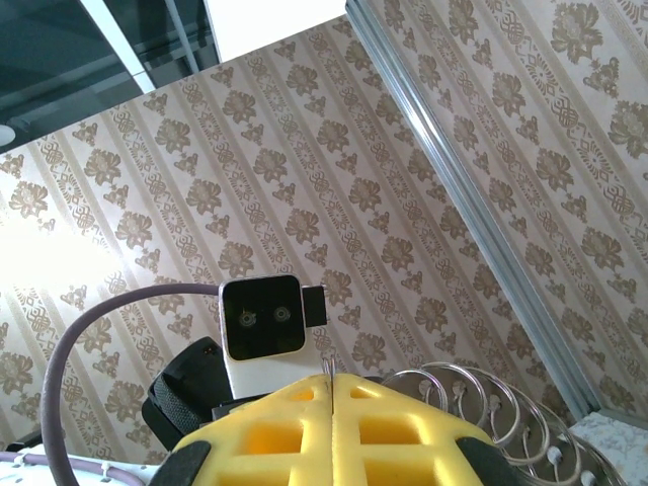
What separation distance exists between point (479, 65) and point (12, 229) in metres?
0.85

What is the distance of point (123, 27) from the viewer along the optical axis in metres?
2.69

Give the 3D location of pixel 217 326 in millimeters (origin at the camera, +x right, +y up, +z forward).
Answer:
(-202, -155, 728)

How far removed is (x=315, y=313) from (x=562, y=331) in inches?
28.34

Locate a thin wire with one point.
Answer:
(326,368)

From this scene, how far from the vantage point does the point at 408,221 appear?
2.623 ft

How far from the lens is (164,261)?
733mm

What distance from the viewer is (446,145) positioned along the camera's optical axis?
79.6 cm

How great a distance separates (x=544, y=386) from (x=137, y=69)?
2.48 meters

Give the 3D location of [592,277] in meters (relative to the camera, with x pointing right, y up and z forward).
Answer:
(0.422, -0.056, 0.621)

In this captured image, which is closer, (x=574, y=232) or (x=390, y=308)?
(x=574, y=232)

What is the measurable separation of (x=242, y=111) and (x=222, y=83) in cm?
7.1

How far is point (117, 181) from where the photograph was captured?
74.0cm

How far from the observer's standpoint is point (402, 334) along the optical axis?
0.76 m

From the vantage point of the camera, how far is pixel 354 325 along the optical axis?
75.6cm

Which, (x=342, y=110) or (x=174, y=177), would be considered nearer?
(x=174, y=177)

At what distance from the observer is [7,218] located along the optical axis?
2.318 ft

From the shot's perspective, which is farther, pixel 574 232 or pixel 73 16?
pixel 73 16
